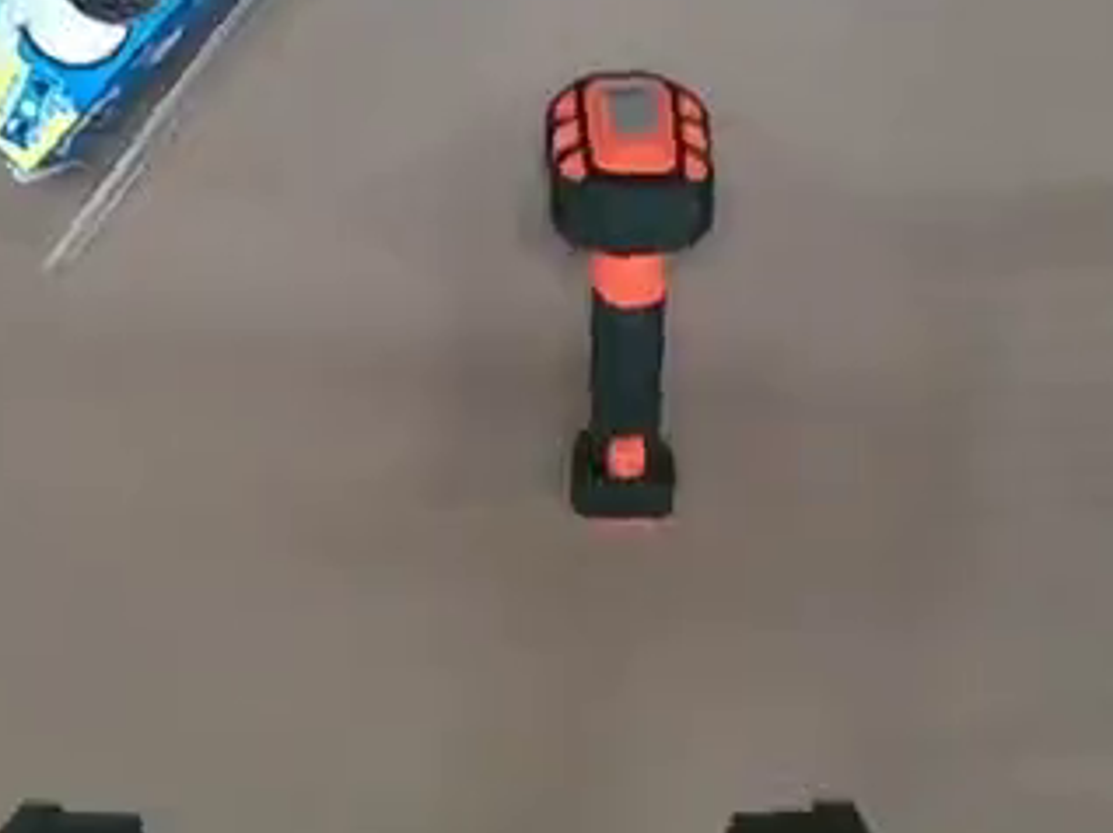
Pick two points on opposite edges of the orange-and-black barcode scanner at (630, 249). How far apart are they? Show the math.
True size ≈ 19.5 cm
Opposite edges: (630, 75), (630, 516)
Size in pixels = 516 - 75 = 441 px
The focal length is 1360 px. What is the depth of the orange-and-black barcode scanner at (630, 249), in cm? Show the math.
Distance from the camera = focal length · true size / size in pixels = 1360 · 19.5 / 441 = 60.1 cm
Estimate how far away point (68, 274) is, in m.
0.652
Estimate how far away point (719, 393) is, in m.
0.666
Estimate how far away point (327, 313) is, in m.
0.656
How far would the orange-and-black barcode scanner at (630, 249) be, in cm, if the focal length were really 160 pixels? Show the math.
Distance from the camera = focal length · true size / size in pixels = 160 · 19.5 / 441 = 7.1 cm
